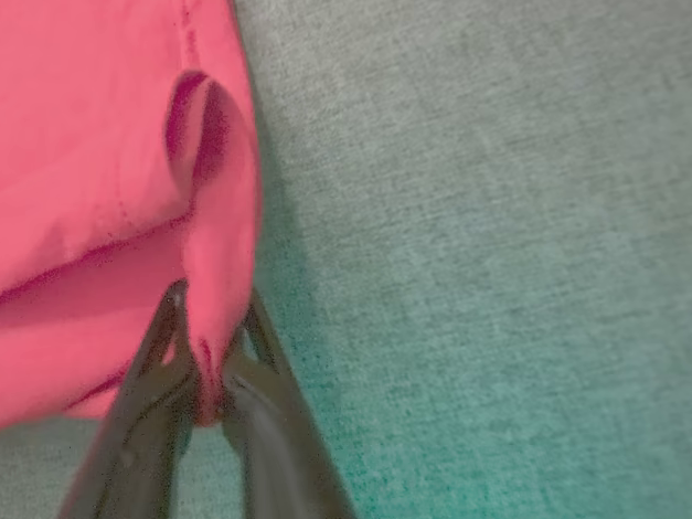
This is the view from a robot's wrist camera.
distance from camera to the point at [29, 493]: 4.9 inches
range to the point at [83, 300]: 4.6 inches
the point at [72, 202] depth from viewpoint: 4.3 inches
